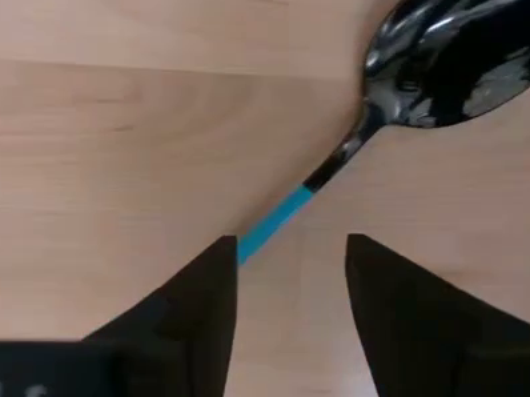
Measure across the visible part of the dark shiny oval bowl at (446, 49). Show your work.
Actual size ≈ 3.6 cm
Edge pixels: (386, 16), (454, 124)
Size in pixels = √((454 − 386)² + (124 − 16)²) = 128 px
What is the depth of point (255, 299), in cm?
15.3
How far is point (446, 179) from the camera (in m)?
0.140
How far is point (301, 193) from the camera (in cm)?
13.3
